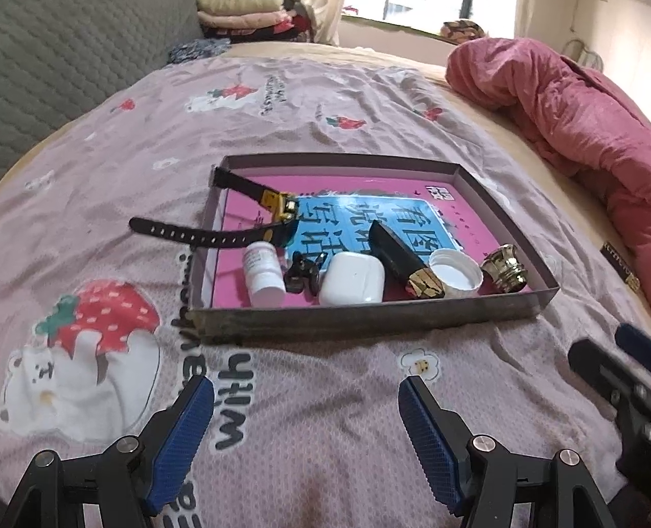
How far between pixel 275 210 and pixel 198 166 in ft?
0.543

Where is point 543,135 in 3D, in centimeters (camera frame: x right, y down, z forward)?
(58.2, -36.1, 64.7)

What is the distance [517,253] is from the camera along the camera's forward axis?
0.284 metres

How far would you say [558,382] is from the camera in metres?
0.205

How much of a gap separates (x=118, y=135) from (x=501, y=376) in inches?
24.39

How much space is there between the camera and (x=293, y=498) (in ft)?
0.454

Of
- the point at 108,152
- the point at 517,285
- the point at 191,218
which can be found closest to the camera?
the point at 517,285

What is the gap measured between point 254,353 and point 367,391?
78mm

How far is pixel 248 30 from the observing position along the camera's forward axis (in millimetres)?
1400

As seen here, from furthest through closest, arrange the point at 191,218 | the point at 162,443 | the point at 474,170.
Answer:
the point at 474,170 → the point at 191,218 → the point at 162,443

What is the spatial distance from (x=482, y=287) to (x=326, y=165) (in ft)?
0.730

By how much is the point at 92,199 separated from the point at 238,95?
1.348 ft

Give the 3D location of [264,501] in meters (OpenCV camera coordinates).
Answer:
(-0.032, 0.129, 0.135)

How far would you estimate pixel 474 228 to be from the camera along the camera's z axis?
32.5 centimetres

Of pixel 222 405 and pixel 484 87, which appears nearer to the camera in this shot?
pixel 222 405

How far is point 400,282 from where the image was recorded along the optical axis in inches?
9.00

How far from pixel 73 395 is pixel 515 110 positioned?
3.754 feet

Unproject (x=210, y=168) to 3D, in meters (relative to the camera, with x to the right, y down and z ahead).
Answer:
(-0.141, -0.123, 0.363)

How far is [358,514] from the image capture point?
135mm

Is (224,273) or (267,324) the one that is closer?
(267,324)

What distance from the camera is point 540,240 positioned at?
341 mm

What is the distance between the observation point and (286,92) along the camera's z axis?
600 millimetres

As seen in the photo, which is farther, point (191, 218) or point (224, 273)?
point (191, 218)
